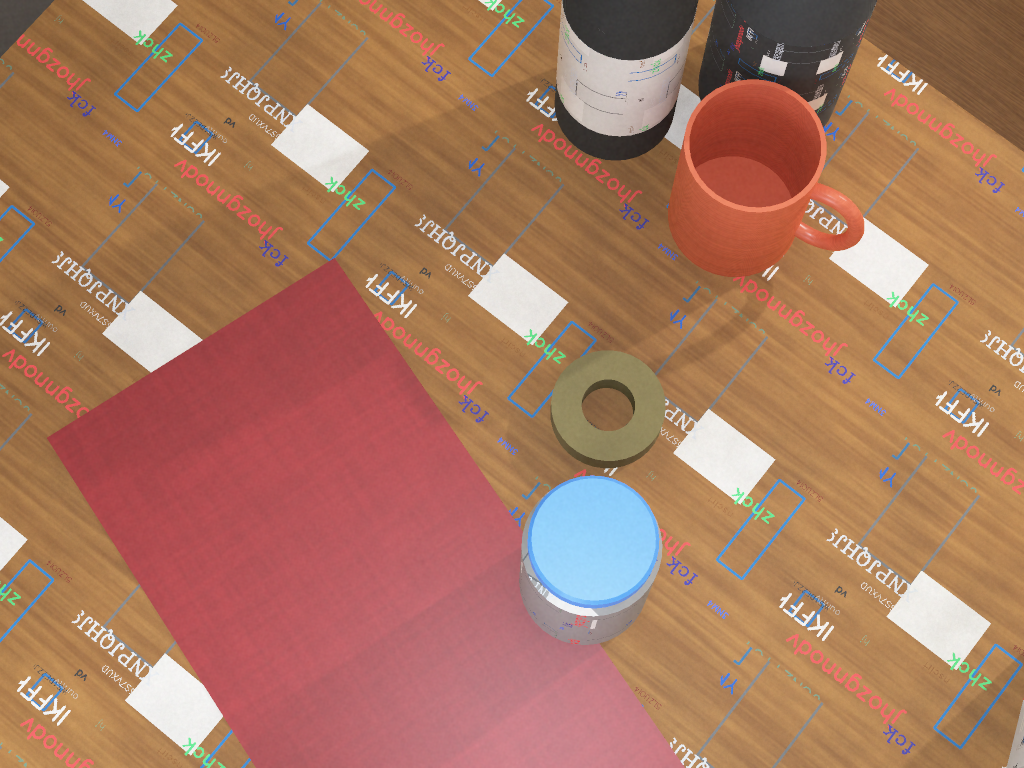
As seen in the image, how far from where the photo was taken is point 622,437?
49.13 inches

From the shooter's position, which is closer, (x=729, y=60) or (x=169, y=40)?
(x=729, y=60)

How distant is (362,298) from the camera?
128.9cm

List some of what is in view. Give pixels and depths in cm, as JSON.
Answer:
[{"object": "mug", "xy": [752, 167], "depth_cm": 131.1}]

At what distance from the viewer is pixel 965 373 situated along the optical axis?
1.280m

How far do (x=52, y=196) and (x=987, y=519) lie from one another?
60.4cm

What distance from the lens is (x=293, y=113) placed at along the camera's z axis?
4.337ft

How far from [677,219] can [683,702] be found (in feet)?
0.946

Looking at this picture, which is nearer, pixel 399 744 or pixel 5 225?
pixel 399 744

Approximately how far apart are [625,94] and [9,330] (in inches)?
15.79

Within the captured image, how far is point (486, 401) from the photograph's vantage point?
4.176 ft

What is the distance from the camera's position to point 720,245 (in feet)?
4.091

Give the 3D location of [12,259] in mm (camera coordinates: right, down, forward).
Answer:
(-307, -77, 1294)

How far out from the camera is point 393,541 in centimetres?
124.8

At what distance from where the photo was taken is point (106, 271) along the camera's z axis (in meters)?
1.293

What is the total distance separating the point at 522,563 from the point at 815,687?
0.206m

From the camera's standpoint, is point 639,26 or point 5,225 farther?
point 5,225

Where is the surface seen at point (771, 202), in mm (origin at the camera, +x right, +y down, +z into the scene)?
(161, -113, 1305)
